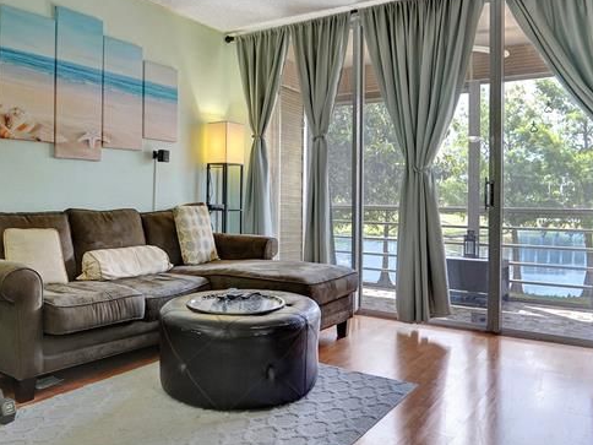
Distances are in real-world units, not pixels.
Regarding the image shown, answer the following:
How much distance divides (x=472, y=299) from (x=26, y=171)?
3497 millimetres

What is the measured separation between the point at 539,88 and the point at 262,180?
2.53 metres

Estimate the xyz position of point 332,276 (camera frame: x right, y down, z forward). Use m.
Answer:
(0.26, 0.38, 3.54)

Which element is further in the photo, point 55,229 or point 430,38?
point 430,38

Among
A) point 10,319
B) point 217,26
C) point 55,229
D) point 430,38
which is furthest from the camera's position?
point 217,26

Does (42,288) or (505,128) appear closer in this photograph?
(42,288)

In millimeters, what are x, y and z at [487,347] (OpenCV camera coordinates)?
(1328, 865, 3516)

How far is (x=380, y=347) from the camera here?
3.48m

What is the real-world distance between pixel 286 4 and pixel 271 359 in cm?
316

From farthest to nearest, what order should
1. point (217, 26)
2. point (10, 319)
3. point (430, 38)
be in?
point (217, 26), point (430, 38), point (10, 319)

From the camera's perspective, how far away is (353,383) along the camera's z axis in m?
2.78

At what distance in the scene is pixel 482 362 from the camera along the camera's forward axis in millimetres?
3196

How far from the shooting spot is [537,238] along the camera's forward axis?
3.79 meters

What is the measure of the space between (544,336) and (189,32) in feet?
13.1

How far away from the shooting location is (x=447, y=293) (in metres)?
3.94

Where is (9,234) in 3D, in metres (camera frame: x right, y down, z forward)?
(-1.74, 0.07, 2.98)

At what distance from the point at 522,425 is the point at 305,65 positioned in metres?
3.41

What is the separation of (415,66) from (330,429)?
295 cm

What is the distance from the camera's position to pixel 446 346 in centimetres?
353

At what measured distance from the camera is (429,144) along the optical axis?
397 cm

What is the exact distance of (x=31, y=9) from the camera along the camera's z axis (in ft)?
10.9

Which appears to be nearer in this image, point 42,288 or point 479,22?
point 42,288

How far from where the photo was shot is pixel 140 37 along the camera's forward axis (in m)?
4.11
